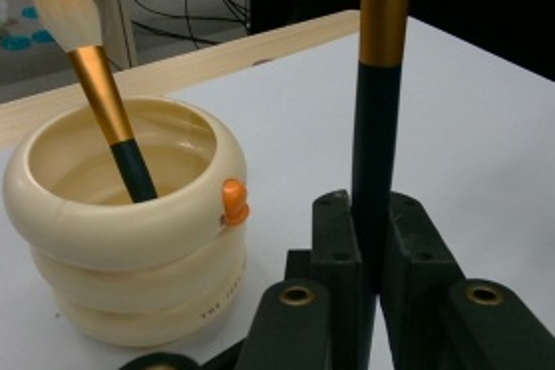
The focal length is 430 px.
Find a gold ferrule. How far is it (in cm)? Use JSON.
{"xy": [86, 56], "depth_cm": 19.7}
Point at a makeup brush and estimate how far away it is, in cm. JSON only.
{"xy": [68, 14], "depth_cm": 18.9}
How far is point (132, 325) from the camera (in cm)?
20.3
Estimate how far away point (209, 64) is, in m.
0.497
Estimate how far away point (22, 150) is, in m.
0.183
